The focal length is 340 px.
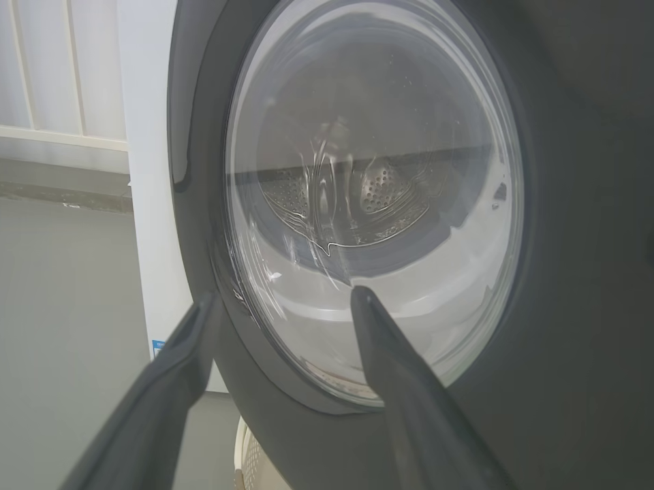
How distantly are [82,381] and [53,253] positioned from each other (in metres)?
0.471

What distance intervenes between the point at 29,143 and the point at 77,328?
32.68 inches

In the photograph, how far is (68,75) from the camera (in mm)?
902

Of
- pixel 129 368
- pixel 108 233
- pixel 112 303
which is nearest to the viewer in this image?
pixel 129 368

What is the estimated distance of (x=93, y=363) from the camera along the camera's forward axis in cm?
59.8

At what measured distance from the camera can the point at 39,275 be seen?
76.2 centimetres

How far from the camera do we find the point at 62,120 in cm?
97.0

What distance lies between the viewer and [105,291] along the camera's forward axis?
765mm

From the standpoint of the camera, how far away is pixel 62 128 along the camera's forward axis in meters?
0.983

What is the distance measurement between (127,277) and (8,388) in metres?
0.347

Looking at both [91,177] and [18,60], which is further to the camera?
[91,177]

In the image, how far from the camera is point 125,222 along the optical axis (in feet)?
3.389

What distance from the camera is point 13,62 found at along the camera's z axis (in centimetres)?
86.1

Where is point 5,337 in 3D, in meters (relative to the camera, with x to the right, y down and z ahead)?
(-0.638, 0.187, 0.598)

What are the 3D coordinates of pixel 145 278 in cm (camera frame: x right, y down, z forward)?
(-25.9, 4.9, 46.1)

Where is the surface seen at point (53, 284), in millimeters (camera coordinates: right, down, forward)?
(-658, 98, 746)

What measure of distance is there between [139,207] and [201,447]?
0.388 metres

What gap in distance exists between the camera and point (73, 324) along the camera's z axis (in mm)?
664

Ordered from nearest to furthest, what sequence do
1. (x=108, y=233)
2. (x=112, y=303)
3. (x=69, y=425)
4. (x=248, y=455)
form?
(x=248, y=455) → (x=69, y=425) → (x=112, y=303) → (x=108, y=233)

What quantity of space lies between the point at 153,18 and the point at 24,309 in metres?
0.708

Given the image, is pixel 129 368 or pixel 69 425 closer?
pixel 69 425

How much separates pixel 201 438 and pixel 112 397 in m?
0.176

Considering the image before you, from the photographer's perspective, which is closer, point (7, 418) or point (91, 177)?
point (7, 418)
